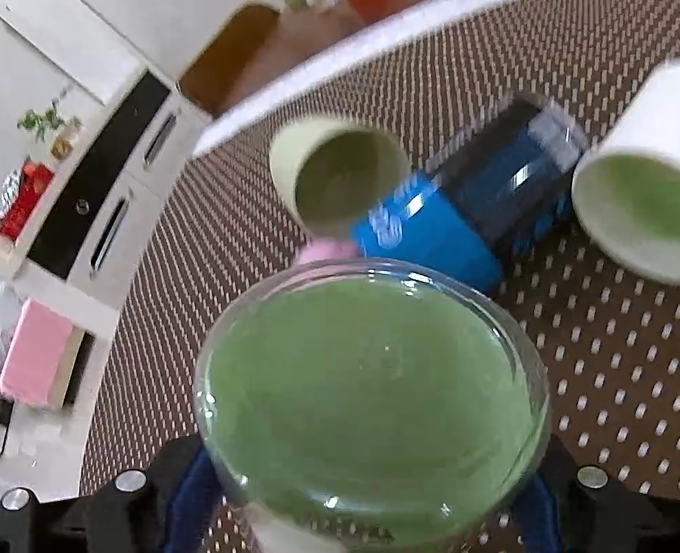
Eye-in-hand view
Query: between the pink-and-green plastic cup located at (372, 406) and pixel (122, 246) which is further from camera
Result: Pixel (122, 246), I'd say.
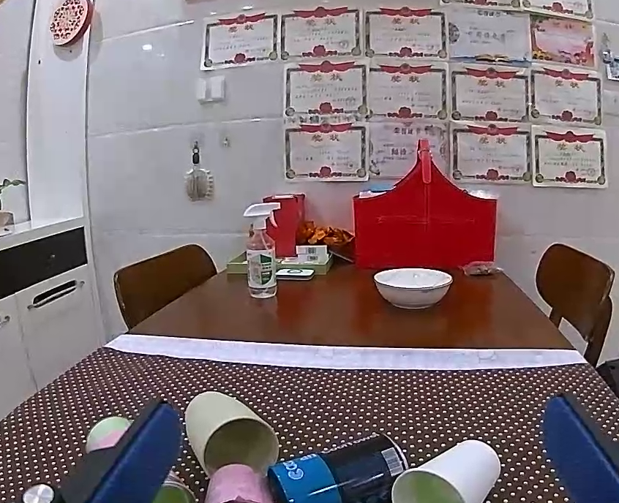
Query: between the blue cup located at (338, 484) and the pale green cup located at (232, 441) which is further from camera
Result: The pale green cup, I'd say.
